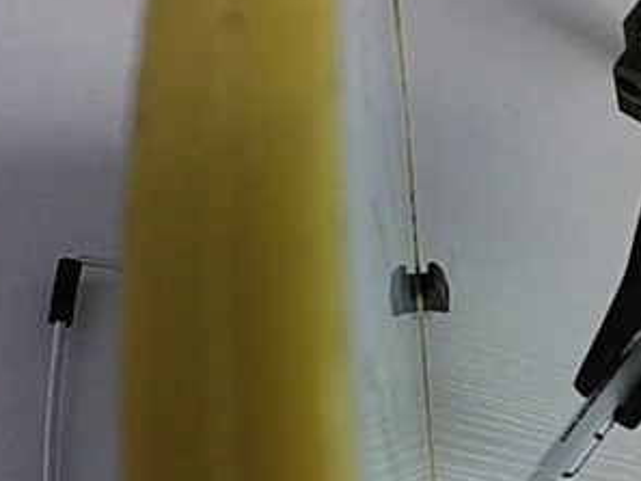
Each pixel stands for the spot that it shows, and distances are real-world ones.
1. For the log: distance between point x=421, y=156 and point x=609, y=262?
Just about 12.3 centimetres.
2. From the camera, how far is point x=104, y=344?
29.4 centimetres from the camera.
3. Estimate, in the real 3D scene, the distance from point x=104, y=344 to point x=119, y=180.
Just about 8.2 centimetres.
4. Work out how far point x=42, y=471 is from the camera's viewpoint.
Depth: 26.2 centimetres.
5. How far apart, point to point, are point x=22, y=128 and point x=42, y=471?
My estimate is 16.4 centimetres.
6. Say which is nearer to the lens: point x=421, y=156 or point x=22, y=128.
Point x=22, y=128 is closer.
